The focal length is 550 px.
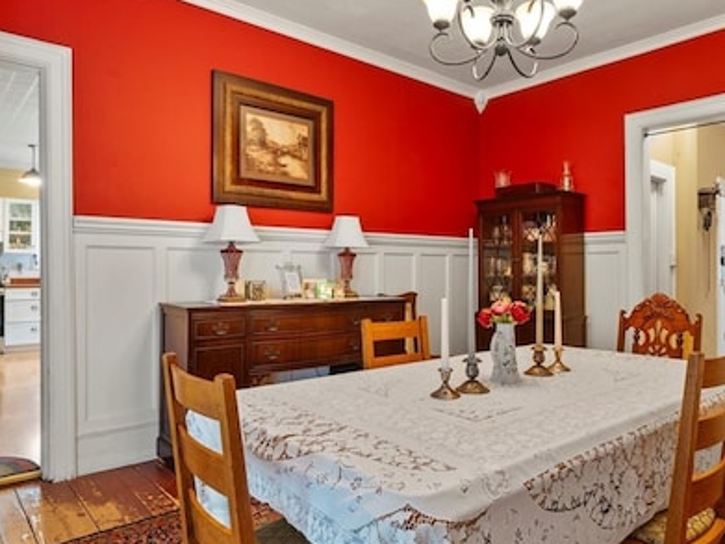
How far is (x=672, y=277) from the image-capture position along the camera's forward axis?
5054 mm

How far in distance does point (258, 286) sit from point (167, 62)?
4.92 feet

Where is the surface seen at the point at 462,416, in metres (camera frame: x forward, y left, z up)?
(1.47, -0.27, -0.39)

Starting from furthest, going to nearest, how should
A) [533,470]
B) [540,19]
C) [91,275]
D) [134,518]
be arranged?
1. [91,275]
2. [134,518]
3. [540,19]
4. [533,470]

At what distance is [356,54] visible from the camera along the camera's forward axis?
14.3 ft

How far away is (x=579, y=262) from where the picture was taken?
4.43 metres

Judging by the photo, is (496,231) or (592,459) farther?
(496,231)

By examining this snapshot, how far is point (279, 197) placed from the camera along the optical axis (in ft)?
12.9

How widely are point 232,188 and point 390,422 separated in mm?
2639

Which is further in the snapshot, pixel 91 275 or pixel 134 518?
pixel 91 275

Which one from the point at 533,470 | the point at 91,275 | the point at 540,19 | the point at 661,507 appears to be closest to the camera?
the point at 533,470

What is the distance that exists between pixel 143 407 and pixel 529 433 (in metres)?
2.69

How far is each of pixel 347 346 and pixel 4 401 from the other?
334 cm

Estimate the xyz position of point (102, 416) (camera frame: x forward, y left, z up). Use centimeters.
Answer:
(320, 147, -82)

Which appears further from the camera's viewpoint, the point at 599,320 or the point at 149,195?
the point at 599,320

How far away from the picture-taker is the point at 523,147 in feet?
16.1

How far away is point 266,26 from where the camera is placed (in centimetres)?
384

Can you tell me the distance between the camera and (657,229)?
4790 millimetres

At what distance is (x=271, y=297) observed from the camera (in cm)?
378

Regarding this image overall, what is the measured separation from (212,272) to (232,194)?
0.54m

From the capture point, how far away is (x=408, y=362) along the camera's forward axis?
239 cm

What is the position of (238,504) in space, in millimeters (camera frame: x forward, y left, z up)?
(1106, 244, -459)

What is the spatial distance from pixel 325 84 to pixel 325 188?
796mm
